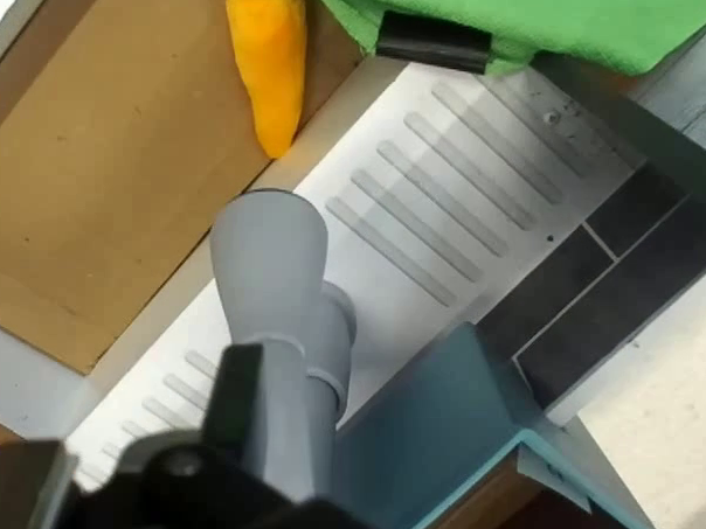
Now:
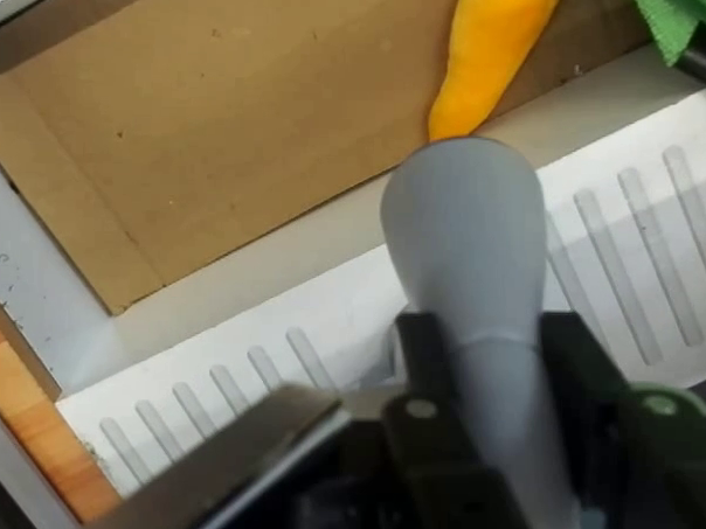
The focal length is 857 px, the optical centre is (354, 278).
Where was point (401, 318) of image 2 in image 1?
moved
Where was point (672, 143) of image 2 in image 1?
[407, 110]
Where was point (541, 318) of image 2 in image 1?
moved
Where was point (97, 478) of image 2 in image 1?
hidden
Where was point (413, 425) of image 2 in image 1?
on the gripper
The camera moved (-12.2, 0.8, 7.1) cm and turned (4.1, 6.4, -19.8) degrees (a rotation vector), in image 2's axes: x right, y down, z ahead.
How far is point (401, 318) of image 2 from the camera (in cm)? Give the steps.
In image 1: it moved, so can't triangulate
Estimated depth ≈ 16.4 cm
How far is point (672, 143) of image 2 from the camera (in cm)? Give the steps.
In image 1: (407, 110)
Lens distortion: small
Corrected for the turn = (407, 110) rotated by (-4.1, -6.4, 19.8) degrees = (356, 183)
Shift in x = 356 - 672 = -316 px
Pixels from centre = 356 - 354 = 2 px
Depth = (focal length × move right - pixels from centre × move ahead) / shift = (857 × (-12.2) - 2 × 7.1) / (-316) = (-10455.4 - 14.2) / (-316) = -10469.6 / (-316) = 33.1 cm
